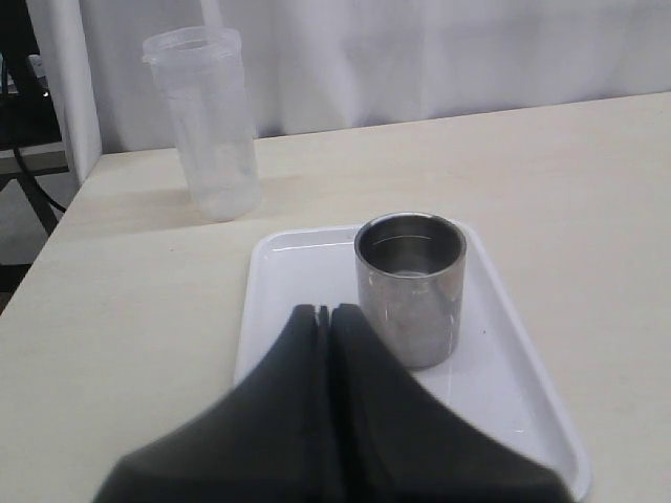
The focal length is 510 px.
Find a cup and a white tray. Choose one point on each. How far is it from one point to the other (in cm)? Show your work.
Cup: pixel (409, 288), depth ≈ 30.4 cm
White tray: pixel (284, 284), depth ≈ 41.9 cm
Difference across the image ≈ 8.5 cm
Depth difference = 41.9 - 30.4 = 11.5 cm
Straight-line distance = √(difference across the image² + depth difference²) = √(8.5² + 11.5²) = 14.3 cm
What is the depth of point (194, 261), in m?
0.459
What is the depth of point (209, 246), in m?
0.476
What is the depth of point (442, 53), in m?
0.646
